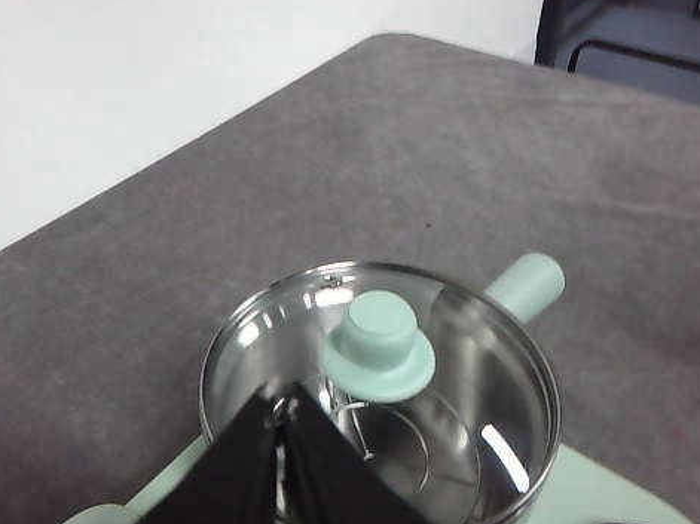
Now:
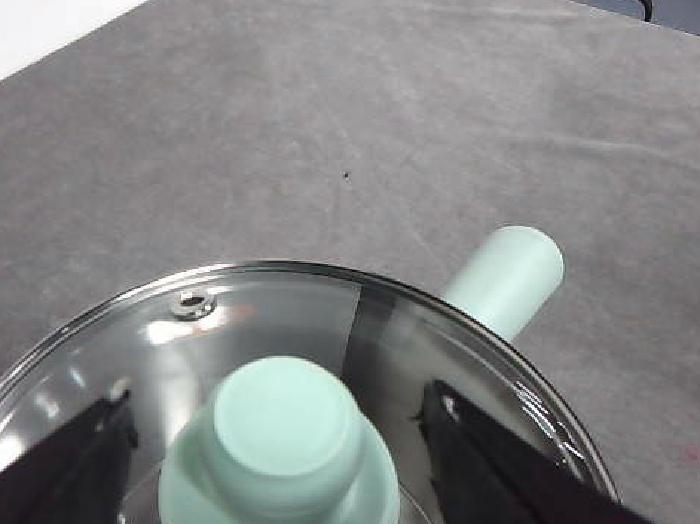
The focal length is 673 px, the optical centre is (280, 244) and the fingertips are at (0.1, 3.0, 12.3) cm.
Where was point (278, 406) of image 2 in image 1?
[379, 308]
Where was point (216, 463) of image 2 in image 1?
[349, 331]
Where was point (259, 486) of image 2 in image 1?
[369, 337]
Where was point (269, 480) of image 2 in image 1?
[373, 334]
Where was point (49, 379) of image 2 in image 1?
[268, 307]
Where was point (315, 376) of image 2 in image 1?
[396, 299]
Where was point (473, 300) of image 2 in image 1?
[499, 296]
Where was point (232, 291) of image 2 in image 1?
[352, 283]
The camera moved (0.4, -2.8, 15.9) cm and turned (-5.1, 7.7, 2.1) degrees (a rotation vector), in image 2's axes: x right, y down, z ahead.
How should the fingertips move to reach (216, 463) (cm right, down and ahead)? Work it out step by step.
Same point in image 1: (349, 331)
Lens distortion: small
With the camera's turn undone = (349, 331) rotated by (5.1, -7.7, -2.1) degrees = (260, 269)
Disparity in y = 269 − 463 = -194 px
Pixels from centre = 269 − 244 = 25 px
Depth = (focal length × move down − pixels from centre × move ahead) / disparity = (673 × (-2.8) − 25 × 15.9) / (-194) = (-1884.4 − 397.5) / (-194) = -2281.9 / (-194) = 11.8 cm
Right of the camera = (x − centre x) × depth / focal length = (216 − 280) × 11.8 / 673 = -1.1 cm
Down from the camera = (y − centre y) × depth / focal length = (463 − 244) × 11.8 / 673 = 3.8 cm
From the fingertips = (right, down, depth) − fingertips = (-1.1, 3.8, 11.8) − (0.1, 3.0, 12.3) = (-1.2, 0.8, -0.5) cm
Between the fingers? yes
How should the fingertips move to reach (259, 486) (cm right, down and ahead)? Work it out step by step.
Same point in image 1: (369, 337)
Lens distortion: small
With the camera's turn undone = (369, 337) rotated by (5.1, -7.7, -2.1) degrees = (280, 274)
Disparity in y = 274 − 486 = -212 px
Pixels from centre = 274 − 244 = 30 px
Depth = (focal length × move down − pixels from centre × move ahead) / disparity = (673 × (-2.8) − 30 × 15.9) / (-212) = (-1884.4 − 477) / (-212) = -2361.4 / (-212) = 11.1 cm
Right of the camera = (x − centre x) × depth / focal length = (259 − 280) × 11.1 / 673 = -0.3 cm
Down from the camera = (y − centre y) × depth / focal length = (486 − 244) × 11.1 / 673 = 4.0 cm
From the fingertips = (right, down, depth) − fingertips = (-0.3, 4.0, 11.1) − (0.1, 3.0, 12.3) = (-0.4, 1.0, -1.2) cm
Between the fingers? yes
